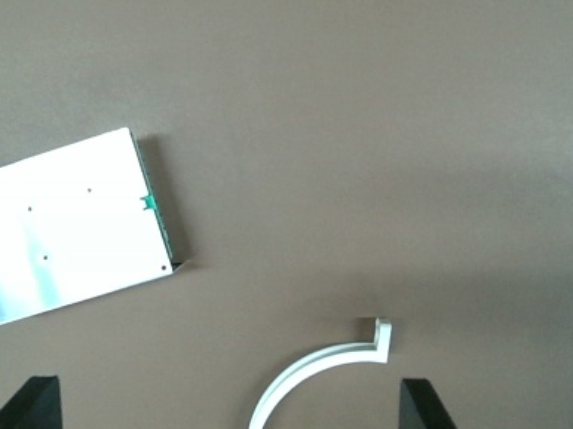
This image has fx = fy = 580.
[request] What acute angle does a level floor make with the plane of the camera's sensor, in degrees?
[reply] 5
